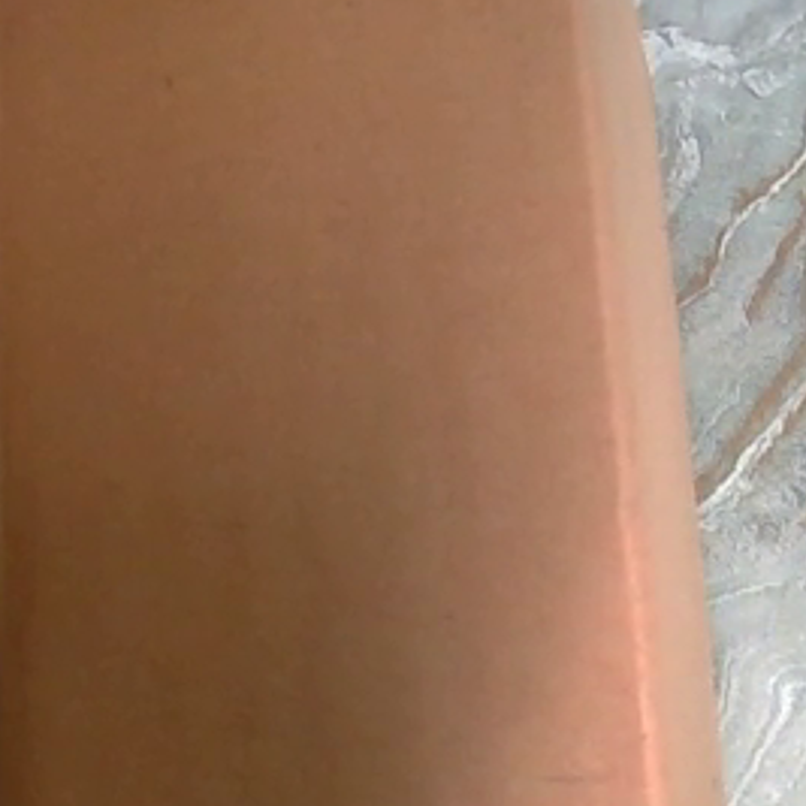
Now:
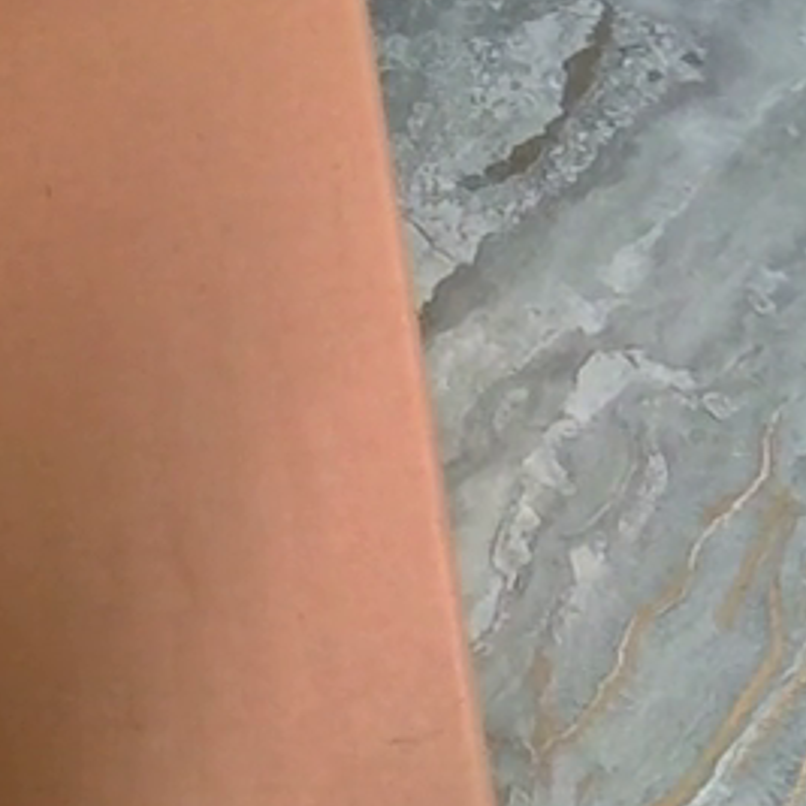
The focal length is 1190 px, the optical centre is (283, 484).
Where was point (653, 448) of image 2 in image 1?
[686, 131]
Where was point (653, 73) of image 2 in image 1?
out of view
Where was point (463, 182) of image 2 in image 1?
out of view
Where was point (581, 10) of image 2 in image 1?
out of view
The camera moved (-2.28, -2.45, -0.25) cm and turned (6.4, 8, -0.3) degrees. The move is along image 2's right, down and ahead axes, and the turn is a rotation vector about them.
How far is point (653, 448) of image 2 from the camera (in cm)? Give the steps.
Match in image 1: (686, 131)
Lens distortion: small
With the camera's turn undone = (686, 131) rotated by (-6.4, -8, 0.3) degrees = (502, 283)
Parallax in y = 283 - 448 = -165 px
Pixels from centre = 283 - 484 = -201 px
Depth = (focal length * move down - pixels from centre * move ahead) / parallax = (1190 * (-2.45) - (-201) * (-0.25)) / (-165) = (-2915.5 - 50.25) / (-165) = -2965.75 / (-165) = 18.0 cm
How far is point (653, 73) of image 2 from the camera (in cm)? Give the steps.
Match in image 1: out of view, so can't triangulate
Depth ≈ 19.2 cm
